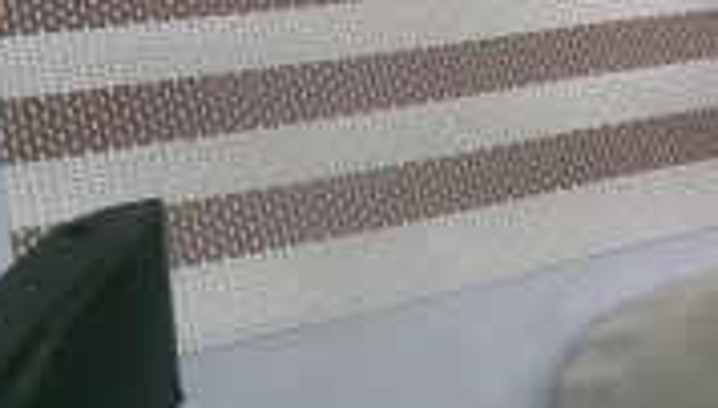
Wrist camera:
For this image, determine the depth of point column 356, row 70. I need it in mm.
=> 171mm.
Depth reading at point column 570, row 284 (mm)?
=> 174mm.
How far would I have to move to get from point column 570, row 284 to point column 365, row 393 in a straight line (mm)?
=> 48mm.
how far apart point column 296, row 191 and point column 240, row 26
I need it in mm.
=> 33mm.
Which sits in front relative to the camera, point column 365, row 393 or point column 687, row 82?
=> Point column 365, row 393.
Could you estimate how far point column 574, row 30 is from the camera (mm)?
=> 185mm.
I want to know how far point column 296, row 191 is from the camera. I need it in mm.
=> 163mm.
